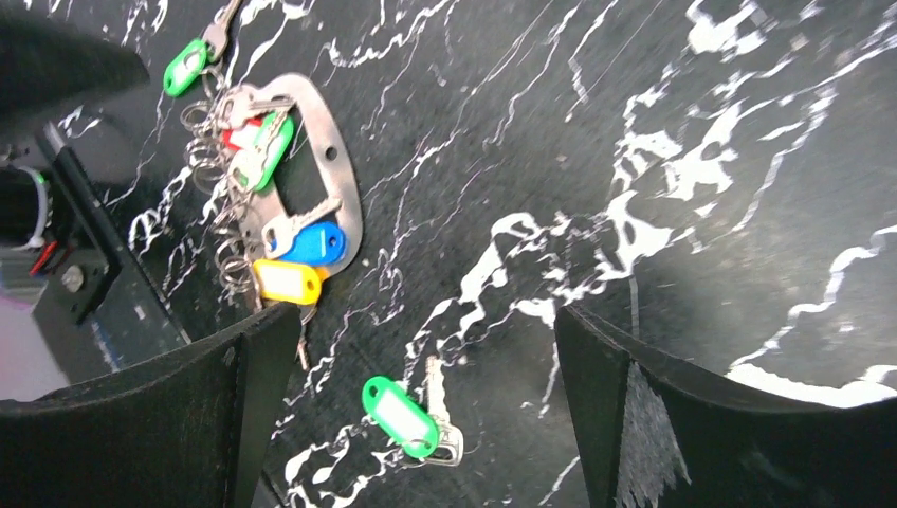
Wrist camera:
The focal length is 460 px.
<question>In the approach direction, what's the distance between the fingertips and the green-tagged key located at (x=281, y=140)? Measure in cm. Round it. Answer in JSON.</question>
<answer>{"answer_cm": 14}</answer>
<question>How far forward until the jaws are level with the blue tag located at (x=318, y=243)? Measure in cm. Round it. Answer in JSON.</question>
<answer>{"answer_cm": 8}</answer>
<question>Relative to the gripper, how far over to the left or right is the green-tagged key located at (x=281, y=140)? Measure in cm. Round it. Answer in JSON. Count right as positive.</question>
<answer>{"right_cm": -8}</answer>
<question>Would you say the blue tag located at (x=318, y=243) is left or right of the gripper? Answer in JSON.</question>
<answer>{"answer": "left"}</answer>
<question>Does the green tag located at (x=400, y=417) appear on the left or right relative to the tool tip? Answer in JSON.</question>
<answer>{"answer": "left"}</answer>
